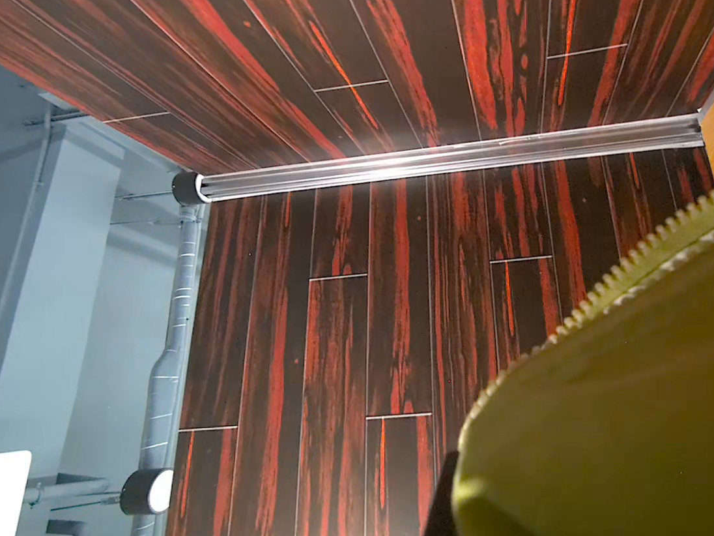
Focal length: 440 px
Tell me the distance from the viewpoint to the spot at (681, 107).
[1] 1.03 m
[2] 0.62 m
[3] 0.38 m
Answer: 2
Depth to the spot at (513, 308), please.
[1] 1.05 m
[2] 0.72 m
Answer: 2
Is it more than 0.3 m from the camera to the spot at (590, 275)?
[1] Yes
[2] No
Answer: 1
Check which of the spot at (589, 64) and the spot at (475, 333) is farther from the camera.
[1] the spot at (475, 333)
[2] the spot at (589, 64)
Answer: 1
